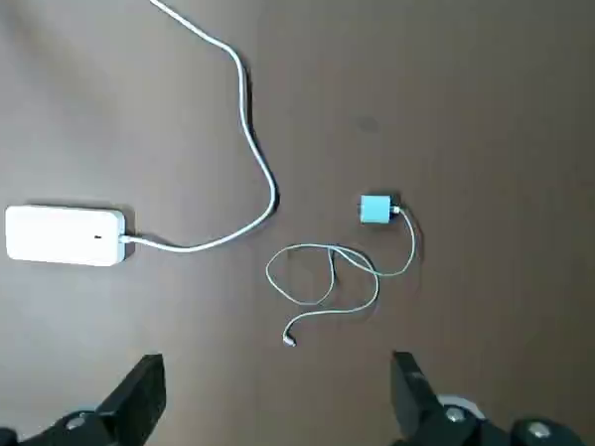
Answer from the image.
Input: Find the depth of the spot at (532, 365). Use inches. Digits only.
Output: 24.9
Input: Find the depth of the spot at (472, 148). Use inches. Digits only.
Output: 23.5
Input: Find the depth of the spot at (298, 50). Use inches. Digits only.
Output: 23.2
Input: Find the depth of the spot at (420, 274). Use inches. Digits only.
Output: 24.5
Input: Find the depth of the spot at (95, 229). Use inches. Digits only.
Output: 23.9
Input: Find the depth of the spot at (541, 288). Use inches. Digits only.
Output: 24.3
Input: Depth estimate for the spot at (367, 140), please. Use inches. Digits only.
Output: 23.7
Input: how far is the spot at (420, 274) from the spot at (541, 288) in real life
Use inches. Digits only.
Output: 7.8
